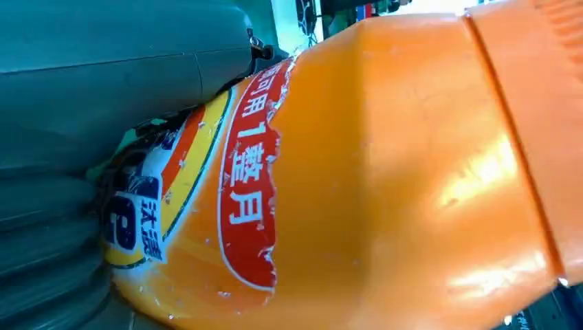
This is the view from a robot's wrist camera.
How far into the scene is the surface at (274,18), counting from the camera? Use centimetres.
about 71.1 centimetres
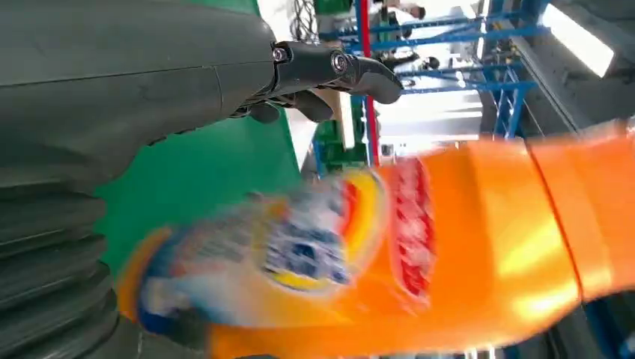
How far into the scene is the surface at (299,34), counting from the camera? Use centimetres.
about 91.9 centimetres
